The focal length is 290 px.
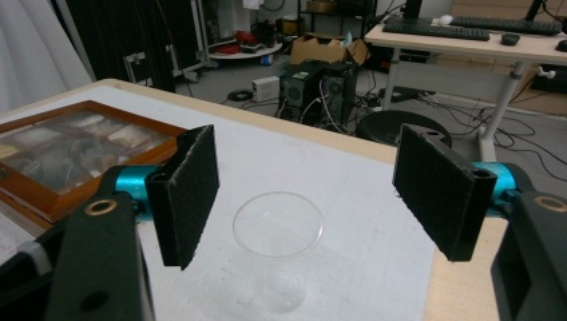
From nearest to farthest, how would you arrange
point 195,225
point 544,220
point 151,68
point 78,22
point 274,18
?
point 544,220, point 195,225, point 151,68, point 78,22, point 274,18

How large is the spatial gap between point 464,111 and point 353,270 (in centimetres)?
222.3

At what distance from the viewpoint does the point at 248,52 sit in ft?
9.648

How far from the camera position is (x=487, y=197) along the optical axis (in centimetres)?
7.2

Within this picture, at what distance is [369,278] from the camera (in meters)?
0.287

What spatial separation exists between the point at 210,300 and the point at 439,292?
0.219m

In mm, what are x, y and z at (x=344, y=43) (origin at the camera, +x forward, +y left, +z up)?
(2462, -516, 989)

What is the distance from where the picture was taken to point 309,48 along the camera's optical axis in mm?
2575

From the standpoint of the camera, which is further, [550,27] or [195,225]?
[550,27]

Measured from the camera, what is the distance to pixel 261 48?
3.043 meters

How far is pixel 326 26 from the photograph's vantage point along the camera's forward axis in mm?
3323

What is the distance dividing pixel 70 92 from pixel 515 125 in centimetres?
239.1

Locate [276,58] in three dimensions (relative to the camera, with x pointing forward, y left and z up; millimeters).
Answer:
(3229, 82, 1131)

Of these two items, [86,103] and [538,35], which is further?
[538,35]

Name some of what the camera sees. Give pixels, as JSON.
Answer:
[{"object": "clear cup", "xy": [277, 228]}]

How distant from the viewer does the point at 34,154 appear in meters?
0.382

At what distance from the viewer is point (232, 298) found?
272 mm

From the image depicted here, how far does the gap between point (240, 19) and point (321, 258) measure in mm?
3191
